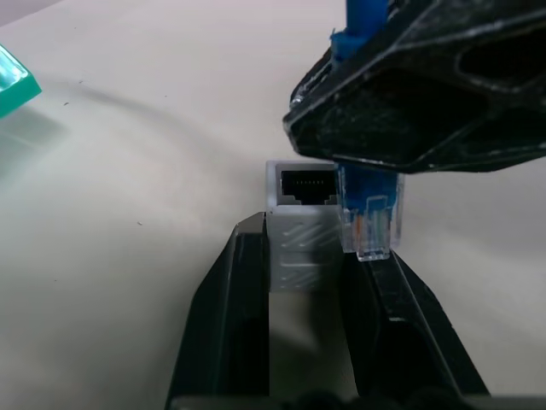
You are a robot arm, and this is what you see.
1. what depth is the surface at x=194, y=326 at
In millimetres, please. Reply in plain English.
It's roughly 62 millimeters from the lens.
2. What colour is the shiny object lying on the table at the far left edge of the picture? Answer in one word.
Green
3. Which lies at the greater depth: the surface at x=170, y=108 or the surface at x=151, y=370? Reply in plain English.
The surface at x=170, y=108 is farther.
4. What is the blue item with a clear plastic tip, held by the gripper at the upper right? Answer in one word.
Cable
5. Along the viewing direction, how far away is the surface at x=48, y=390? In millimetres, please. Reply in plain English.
Looks like 75 millimeters.
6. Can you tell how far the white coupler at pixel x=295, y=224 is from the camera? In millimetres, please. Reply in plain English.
The white coupler at pixel x=295, y=224 sits about 79 millimeters away.
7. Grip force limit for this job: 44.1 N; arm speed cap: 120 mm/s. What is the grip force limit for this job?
44.1 N
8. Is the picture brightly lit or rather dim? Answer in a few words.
Rather dim
